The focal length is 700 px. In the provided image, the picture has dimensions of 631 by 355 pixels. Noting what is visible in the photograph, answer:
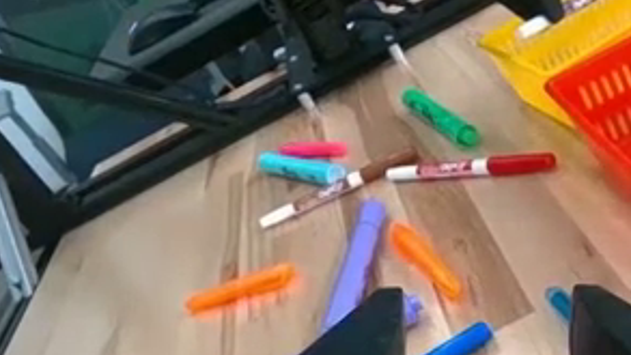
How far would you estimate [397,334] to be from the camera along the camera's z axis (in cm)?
8.7

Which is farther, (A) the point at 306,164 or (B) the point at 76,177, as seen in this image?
(B) the point at 76,177

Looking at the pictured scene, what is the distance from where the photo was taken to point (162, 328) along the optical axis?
0.519 meters

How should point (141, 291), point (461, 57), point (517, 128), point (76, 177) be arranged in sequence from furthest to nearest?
1. point (76, 177)
2. point (461, 57)
3. point (141, 291)
4. point (517, 128)

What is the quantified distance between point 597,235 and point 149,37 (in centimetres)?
91.1

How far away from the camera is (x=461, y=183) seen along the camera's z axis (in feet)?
1.528

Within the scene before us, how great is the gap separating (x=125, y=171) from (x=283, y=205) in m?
0.303

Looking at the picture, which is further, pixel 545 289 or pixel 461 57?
pixel 461 57

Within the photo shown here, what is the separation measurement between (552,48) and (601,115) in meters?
0.125

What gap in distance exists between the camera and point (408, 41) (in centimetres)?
74.2

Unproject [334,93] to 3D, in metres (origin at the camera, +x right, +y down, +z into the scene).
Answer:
(0.023, -0.088, 0.740)

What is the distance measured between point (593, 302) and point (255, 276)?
412 millimetres

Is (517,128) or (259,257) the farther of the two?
(259,257)

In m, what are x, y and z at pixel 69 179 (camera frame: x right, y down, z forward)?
(-0.288, 0.003, 0.888)

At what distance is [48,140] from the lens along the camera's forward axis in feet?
8.422

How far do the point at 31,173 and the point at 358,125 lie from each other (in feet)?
1.208

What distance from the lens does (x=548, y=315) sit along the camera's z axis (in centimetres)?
32.7

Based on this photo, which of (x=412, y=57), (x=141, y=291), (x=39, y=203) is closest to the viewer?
(x=141, y=291)

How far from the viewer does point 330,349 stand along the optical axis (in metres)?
0.082

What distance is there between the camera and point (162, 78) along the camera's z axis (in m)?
1.092

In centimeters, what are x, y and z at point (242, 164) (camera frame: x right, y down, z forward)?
(-6.9, -1.3, 70.9)

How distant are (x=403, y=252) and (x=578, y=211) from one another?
4.37 inches

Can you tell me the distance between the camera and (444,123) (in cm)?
52.8
